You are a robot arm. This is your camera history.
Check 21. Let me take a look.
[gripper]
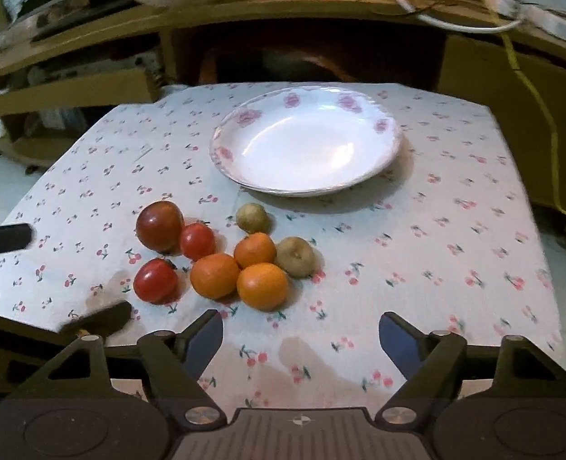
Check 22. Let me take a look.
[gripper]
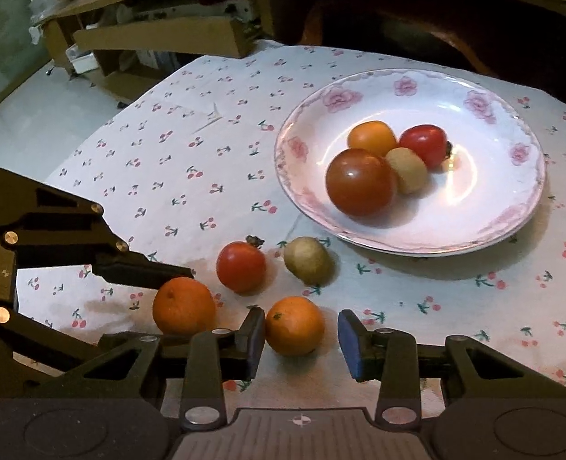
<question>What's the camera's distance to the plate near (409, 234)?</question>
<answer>~19.0 cm</answer>
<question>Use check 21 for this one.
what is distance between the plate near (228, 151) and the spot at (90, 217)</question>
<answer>~16.2 cm</answer>
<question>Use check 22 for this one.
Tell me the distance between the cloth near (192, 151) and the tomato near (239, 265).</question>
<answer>~15.1 cm</answer>
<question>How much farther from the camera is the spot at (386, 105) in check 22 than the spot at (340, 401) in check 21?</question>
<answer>7.7 cm</answer>
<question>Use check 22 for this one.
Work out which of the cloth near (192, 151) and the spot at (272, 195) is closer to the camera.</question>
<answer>The spot at (272, 195)</answer>
